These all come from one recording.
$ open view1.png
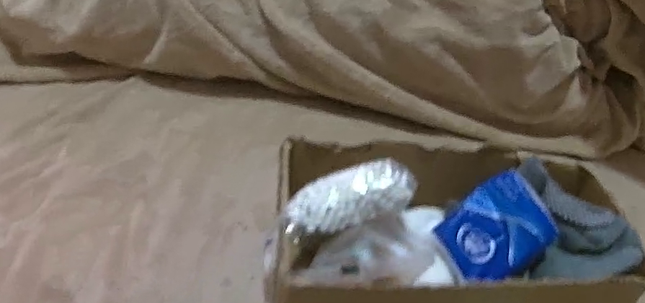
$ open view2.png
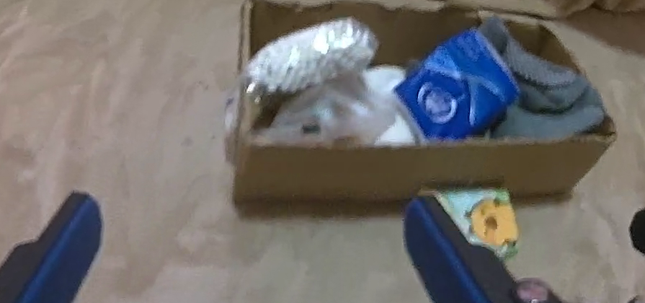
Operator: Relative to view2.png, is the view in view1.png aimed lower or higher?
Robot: higher
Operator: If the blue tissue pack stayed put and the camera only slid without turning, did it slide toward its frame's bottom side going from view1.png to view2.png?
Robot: yes
